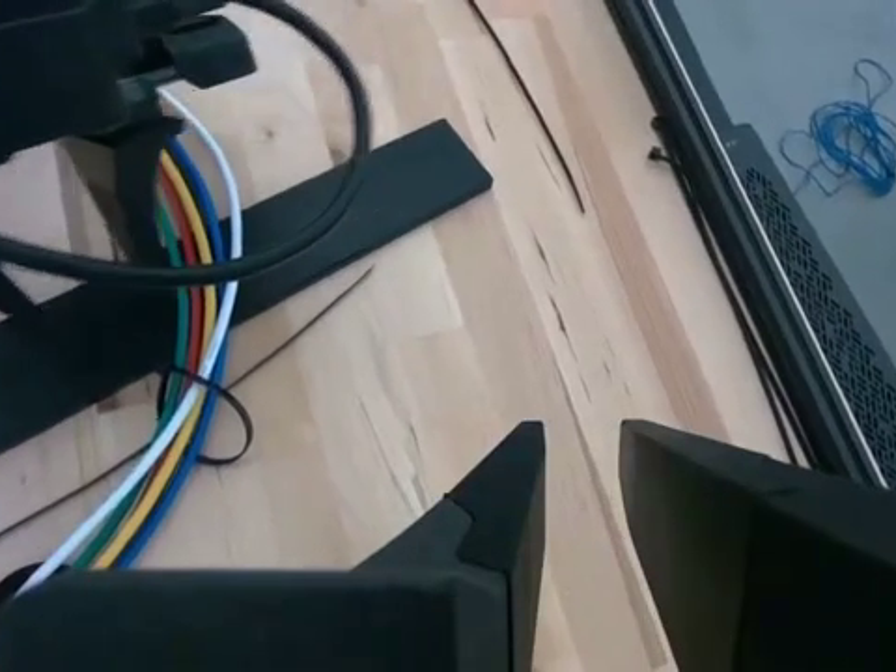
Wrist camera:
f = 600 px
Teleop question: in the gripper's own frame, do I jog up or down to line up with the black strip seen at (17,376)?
Down
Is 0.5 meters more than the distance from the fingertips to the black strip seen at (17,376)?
Yes
